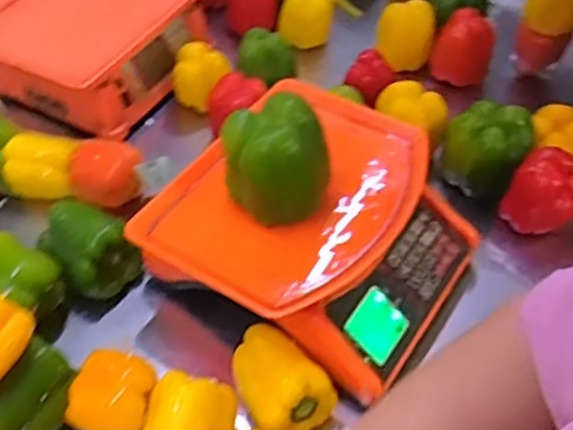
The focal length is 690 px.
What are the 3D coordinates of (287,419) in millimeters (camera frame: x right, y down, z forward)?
(1, 187, 627)

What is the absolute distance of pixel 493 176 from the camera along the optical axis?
82.1 cm

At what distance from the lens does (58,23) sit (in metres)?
0.946

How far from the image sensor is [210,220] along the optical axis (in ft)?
2.241

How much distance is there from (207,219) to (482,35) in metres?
0.528

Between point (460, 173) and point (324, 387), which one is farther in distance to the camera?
point (460, 173)

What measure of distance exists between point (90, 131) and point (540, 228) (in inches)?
23.68

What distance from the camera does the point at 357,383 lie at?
651mm

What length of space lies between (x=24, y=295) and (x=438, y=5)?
2.375ft

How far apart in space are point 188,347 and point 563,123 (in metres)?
0.538

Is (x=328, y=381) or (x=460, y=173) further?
(x=460, y=173)

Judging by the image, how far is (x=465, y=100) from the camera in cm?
104.0

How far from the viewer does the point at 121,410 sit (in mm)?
619

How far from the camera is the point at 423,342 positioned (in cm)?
71.5

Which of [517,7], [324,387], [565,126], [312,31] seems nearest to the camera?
[324,387]

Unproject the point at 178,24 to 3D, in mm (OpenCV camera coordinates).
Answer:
(-159, -279, 1005)

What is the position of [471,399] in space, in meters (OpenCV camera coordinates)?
(0.106, 0.106, 0.397)

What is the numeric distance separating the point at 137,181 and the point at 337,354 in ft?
1.115

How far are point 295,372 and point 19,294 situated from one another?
277mm

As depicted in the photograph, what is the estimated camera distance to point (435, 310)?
0.717 meters

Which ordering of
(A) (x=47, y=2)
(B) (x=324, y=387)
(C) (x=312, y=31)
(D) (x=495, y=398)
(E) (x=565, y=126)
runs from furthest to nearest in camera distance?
(C) (x=312, y=31) → (A) (x=47, y=2) → (E) (x=565, y=126) → (B) (x=324, y=387) → (D) (x=495, y=398)

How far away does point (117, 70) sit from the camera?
0.928m

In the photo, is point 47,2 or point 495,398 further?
point 47,2
